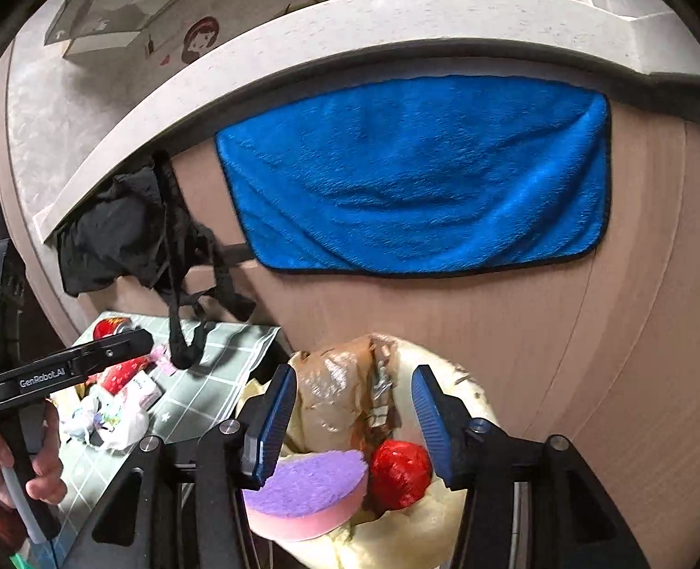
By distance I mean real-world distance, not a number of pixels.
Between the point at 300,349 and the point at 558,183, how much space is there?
1.157 ft

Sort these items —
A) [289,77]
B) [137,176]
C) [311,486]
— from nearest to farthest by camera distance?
1. [311,486]
2. [289,77]
3. [137,176]

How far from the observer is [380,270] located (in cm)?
26.4

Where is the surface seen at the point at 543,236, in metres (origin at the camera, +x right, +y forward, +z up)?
(0.164, 0.199, 0.043)

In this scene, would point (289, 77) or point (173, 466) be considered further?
point (289, 77)

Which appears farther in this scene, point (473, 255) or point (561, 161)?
point (473, 255)

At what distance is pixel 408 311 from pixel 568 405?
0.984ft

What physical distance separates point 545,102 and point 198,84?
0.296 m

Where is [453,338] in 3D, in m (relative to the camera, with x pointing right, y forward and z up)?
(0.113, 0.293, -0.058)

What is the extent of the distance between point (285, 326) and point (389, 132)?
262mm

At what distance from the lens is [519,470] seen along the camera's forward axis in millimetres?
58

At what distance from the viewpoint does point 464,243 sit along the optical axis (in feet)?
0.745

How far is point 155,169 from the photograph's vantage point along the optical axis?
256 millimetres

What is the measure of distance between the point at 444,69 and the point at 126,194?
15.81 inches

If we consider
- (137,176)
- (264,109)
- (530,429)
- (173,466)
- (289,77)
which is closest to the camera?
(173,466)

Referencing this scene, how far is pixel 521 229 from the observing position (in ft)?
0.660

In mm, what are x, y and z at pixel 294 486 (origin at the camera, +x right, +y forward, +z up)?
(-39, 158, -139)

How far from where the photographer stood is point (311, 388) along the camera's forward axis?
26.1 cm

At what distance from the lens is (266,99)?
0.208 meters

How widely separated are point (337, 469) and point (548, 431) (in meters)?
0.392

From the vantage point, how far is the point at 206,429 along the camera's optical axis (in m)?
0.243

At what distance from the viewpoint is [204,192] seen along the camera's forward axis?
28.1cm

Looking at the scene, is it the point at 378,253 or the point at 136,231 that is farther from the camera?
the point at 136,231
